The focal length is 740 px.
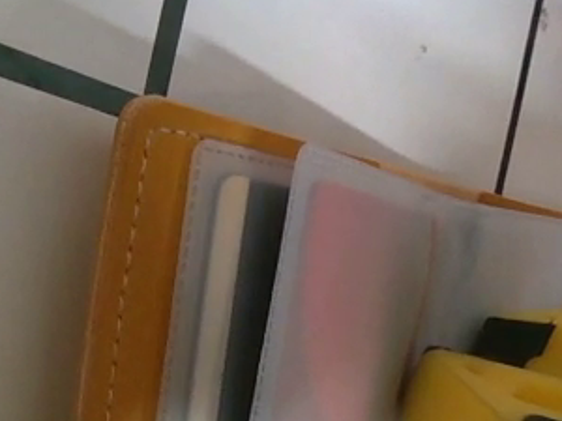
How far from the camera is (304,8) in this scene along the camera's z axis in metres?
0.130

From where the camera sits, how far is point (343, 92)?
13.9 cm

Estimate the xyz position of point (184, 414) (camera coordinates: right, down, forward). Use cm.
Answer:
(-1.4, 3.0, 10.6)

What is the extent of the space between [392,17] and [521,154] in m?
0.060

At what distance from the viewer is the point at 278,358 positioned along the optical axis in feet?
0.381

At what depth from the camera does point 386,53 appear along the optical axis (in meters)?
0.146

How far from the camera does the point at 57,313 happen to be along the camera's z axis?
0.337 ft

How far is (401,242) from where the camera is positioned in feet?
0.454

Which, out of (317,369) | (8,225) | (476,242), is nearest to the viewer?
(8,225)

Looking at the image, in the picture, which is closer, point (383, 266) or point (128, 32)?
point (128, 32)

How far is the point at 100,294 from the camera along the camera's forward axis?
9.8 centimetres

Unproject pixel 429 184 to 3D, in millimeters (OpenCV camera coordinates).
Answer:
(32, -5, 157)

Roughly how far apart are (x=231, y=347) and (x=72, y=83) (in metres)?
0.044

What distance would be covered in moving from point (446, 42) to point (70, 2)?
0.281 ft

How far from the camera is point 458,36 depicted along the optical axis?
162mm

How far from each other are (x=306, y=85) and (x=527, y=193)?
0.278ft

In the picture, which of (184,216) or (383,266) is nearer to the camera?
(184,216)
